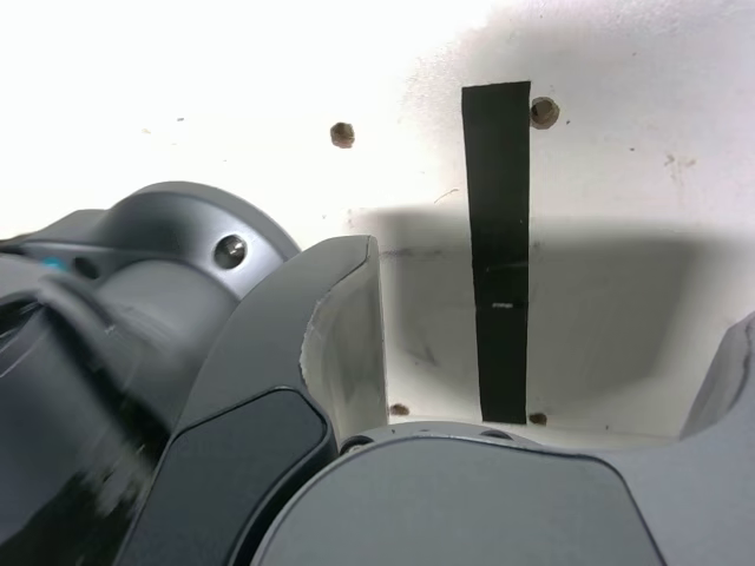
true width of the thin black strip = 19 mm
